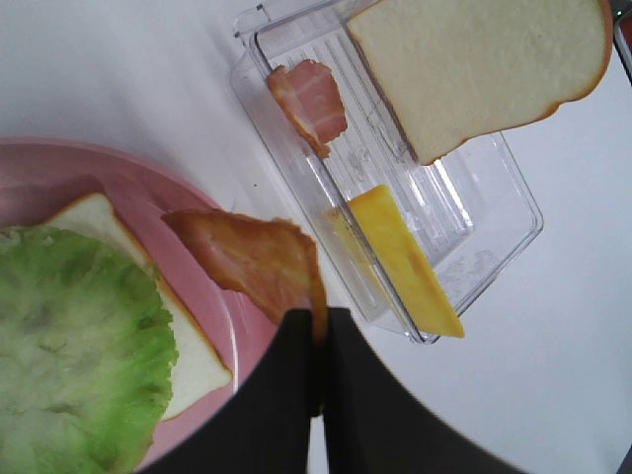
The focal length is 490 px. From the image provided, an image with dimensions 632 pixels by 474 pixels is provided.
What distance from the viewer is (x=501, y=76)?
0.882 ft

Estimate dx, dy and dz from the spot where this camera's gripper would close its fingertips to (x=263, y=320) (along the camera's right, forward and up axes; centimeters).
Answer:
(-2.6, 13.1, -2.2)

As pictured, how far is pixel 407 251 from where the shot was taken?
0.754ft

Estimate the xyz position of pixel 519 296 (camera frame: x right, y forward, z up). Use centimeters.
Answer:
(15.8, 37.8, -6.2)

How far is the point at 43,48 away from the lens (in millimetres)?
232

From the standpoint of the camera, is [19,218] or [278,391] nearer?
[278,391]

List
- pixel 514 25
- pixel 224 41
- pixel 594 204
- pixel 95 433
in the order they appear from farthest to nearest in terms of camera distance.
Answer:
pixel 594 204 → pixel 224 41 → pixel 514 25 → pixel 95 433

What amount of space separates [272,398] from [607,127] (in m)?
0.493

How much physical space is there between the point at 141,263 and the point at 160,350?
0.039 m

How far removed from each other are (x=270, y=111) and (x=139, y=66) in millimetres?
72

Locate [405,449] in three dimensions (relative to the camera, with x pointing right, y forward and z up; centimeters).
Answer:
(1.2, 6.4, -3.0)

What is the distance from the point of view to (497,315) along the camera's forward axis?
1.191 feet

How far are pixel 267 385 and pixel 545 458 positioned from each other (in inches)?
14.65

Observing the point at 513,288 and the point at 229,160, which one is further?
the point at 513,288

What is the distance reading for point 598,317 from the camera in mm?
422

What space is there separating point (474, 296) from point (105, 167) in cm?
20.6

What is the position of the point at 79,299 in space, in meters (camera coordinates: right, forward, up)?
(-0.096, 0.201, -0.034)

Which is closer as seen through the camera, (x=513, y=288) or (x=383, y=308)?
(x=383, y=308)

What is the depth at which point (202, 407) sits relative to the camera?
24.3 centimetres

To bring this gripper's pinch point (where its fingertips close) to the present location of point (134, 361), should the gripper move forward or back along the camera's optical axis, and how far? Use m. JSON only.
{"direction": "forward", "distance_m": 0.089}

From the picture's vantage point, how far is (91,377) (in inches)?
7.91

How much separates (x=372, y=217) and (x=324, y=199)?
0.035 metres

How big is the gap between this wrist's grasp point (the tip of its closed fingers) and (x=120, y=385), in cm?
12.4

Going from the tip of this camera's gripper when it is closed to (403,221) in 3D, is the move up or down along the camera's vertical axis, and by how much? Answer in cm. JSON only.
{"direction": "up", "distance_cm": 2.9}

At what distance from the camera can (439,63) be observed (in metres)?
0.288

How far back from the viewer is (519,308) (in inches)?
14.77

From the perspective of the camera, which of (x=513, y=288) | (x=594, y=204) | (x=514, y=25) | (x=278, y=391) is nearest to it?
(x=278, y=391)
